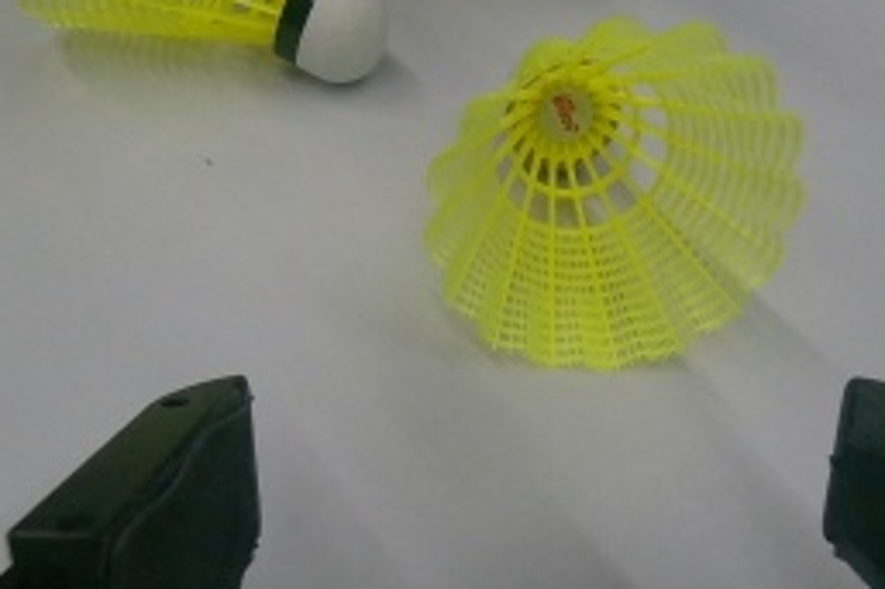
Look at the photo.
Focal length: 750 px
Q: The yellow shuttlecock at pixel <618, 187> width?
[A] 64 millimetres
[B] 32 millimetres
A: [A]
